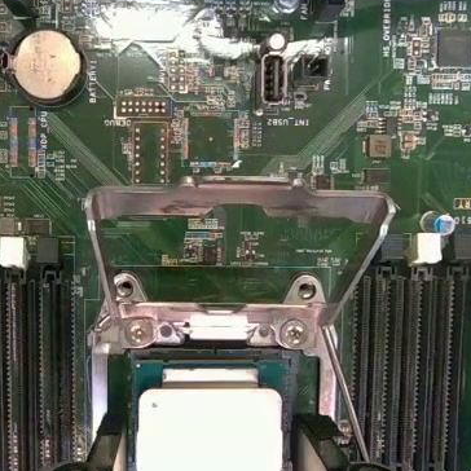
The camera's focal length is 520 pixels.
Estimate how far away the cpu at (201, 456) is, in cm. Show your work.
Actual span ≈ 4.4 cm
Edges: (136, 458), (282, 455)
Span in pixels = √((282 - 136)² + (458 - 455)²) = 146 px
Distance = focal length · actual span / span in pixels = 520 · 4.4 / 146 = 15.7 cm
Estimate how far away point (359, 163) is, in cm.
15.9
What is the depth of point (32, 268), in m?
0.155
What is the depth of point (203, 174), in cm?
15.9
